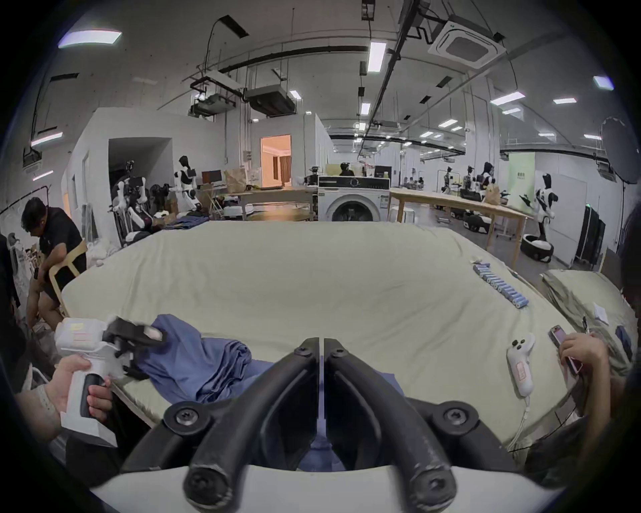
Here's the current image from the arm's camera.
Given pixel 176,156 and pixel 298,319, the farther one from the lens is pixel 176,156.
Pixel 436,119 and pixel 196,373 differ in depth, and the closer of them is pixel 196,373.
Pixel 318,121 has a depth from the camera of 565.4 cm.
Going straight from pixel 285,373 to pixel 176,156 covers 579.5 cm.
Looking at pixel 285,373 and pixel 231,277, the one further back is pixel 231,277.
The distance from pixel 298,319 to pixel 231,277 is 26.3 cm.
